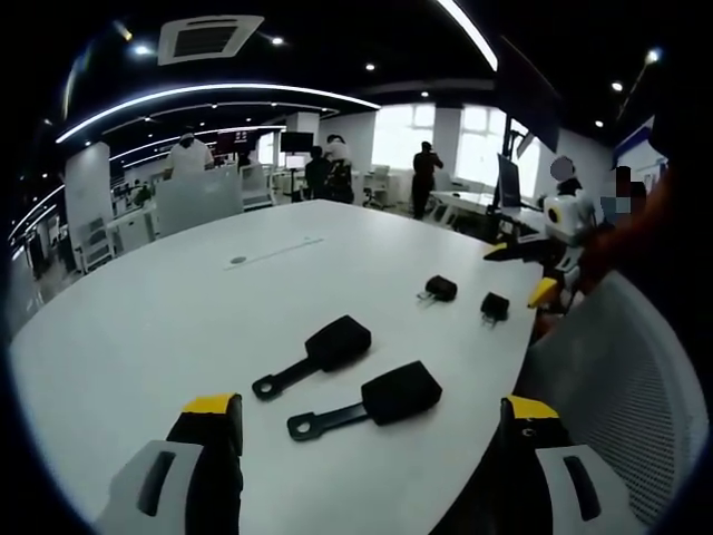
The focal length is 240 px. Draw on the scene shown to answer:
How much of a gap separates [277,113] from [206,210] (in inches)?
248.81

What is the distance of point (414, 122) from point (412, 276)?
206.28 inches

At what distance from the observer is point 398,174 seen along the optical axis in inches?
184.06

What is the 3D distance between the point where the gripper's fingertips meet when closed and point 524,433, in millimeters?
79

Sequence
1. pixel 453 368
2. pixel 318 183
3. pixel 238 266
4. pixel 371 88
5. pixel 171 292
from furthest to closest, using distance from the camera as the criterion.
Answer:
pixel 371 88 → pixel 318 183 → pixel 238 266 → pixel 171 292 → pixel 453 368

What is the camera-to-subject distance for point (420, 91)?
3.683 m

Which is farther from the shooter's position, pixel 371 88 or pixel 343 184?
pixel 371 88

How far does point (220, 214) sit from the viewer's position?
913mm

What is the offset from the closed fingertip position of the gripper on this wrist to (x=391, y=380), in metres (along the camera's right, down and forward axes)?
(0.024, 0.043, 0.113)

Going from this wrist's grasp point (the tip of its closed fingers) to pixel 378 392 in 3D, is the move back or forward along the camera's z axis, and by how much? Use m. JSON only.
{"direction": "forward", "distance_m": 0.101}

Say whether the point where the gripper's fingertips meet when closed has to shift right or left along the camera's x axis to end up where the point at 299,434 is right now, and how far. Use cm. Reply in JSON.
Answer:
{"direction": "left", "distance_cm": 6.7}

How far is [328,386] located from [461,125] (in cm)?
516.8

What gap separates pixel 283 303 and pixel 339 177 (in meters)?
2.831

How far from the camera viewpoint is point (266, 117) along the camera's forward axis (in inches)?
205.10

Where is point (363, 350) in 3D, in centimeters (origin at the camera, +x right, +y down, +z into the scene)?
(-0.2, 8.6, 29.0)

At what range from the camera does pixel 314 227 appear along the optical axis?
0.748 meters

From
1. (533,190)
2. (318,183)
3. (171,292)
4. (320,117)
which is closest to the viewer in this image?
(171,292)

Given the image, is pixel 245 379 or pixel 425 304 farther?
pixel 425 304

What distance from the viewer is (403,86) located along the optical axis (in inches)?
139.45

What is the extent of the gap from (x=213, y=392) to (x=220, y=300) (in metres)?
0.201

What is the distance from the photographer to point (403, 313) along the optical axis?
0.373m

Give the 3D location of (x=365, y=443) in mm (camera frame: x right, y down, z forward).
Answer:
(1, 153, 188)

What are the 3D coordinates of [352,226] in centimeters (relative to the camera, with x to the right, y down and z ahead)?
(-4.4, -19.2, 78.8)

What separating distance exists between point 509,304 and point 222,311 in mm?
534

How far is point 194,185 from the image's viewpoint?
812mm

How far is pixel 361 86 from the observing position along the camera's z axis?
3889mm

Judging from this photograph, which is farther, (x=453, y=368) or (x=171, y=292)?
(x=171, y=292)
